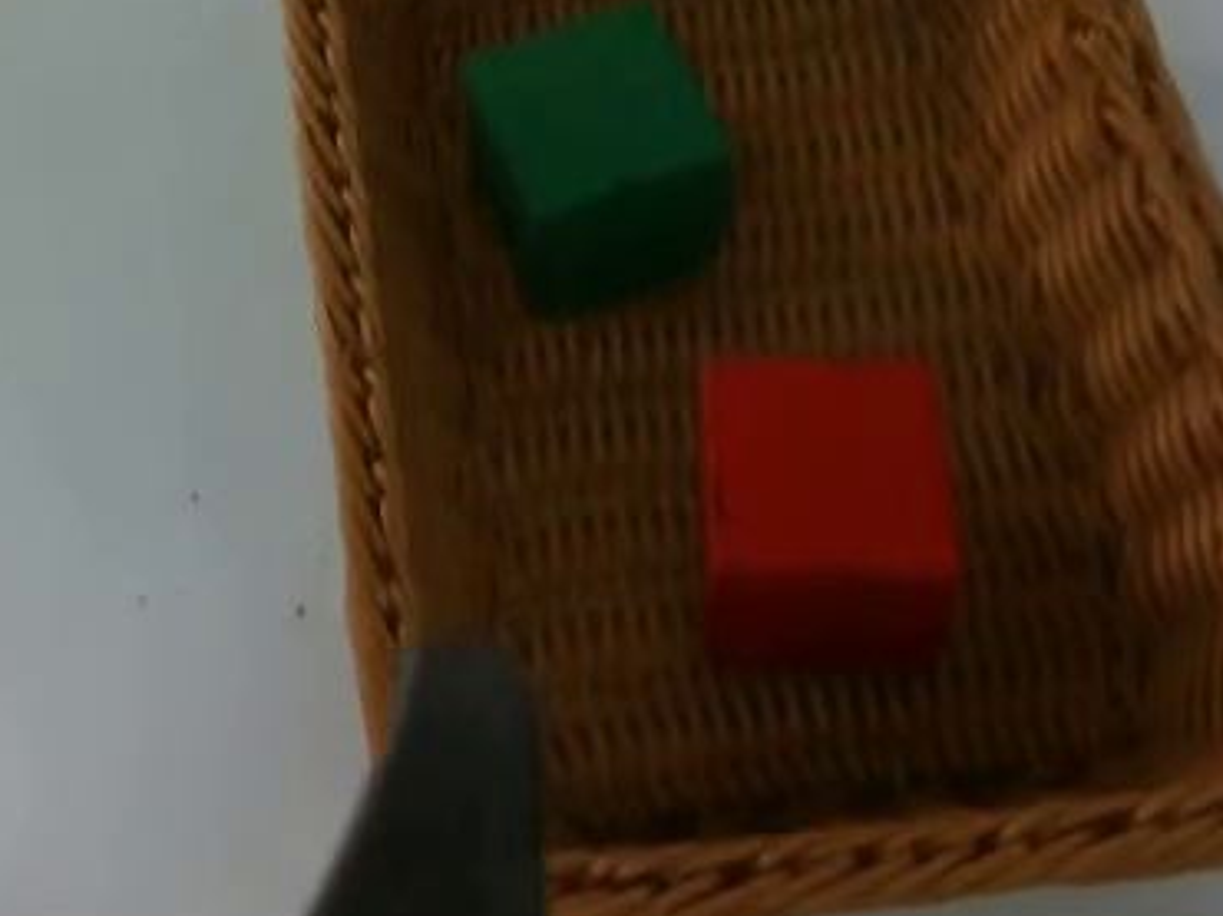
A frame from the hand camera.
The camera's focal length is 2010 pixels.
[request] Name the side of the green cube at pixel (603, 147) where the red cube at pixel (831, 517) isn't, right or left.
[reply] left
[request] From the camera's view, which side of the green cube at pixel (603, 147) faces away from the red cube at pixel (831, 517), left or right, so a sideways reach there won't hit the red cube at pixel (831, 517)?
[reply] left
